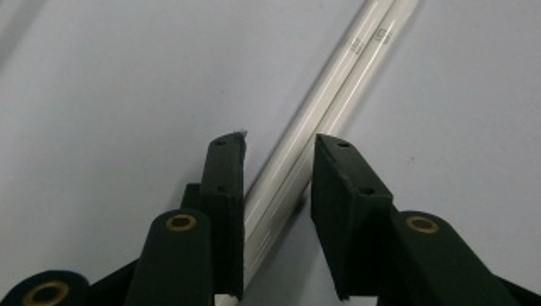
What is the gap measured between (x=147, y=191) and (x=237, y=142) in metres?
0.041

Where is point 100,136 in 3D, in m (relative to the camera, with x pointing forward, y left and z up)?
(0.119, 0.057, 0.006)

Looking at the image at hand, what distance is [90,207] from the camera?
11.3cm

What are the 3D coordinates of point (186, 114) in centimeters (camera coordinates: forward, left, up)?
(12.3, 2.9, 1.3)

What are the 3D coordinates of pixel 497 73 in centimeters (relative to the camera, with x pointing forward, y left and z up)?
(13.5, -8.1, 2.9)

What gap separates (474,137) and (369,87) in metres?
0.039

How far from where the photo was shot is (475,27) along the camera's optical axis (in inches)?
5.53

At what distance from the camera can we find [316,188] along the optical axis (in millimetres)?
95

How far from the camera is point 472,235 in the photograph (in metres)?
0.118

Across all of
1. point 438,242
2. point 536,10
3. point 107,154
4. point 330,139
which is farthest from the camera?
point 536,10

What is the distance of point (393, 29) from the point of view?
0.138 meters

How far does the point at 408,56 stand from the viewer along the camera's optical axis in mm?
135

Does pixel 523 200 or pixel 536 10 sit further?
pixel 536 10

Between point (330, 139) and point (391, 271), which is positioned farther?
point (330, 139)

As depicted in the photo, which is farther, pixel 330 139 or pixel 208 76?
pixel 208 76

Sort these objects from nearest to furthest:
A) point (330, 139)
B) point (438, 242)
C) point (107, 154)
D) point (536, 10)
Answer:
point (438, 242)
point (330, 139)
point (107, 154)
point (536, 10)

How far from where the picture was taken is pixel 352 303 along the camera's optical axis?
110mm

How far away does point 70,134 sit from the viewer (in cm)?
11.9

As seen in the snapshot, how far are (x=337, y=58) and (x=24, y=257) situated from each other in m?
0.121

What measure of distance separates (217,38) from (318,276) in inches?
3.48

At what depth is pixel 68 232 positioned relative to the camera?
0.361ft

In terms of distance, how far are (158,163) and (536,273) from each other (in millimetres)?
121
